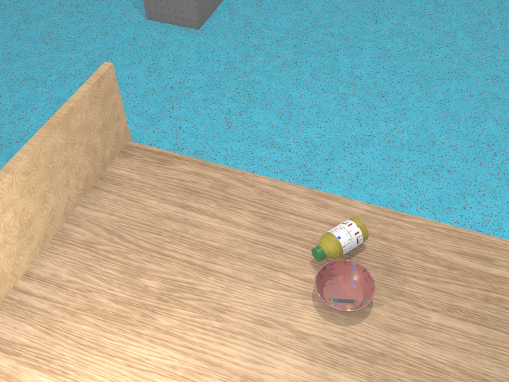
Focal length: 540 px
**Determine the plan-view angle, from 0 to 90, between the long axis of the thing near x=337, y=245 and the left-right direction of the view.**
approximately 35°

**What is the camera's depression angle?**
approximately 48°

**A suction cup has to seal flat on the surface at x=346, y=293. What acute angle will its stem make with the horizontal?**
approximately 90°

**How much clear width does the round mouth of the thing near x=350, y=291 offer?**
approximately 113 millimetres

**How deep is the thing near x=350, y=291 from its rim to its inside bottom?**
approximately 30 millimetres

